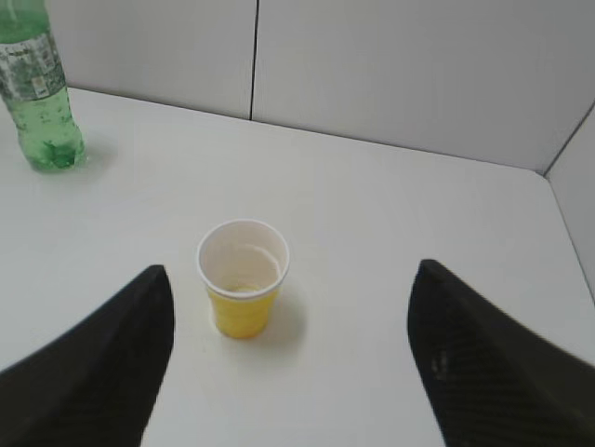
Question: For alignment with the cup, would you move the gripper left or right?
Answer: Left

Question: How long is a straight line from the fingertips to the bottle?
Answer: Approx. 15.5 inches

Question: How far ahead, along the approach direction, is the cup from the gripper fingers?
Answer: Approx. 8.9 inches

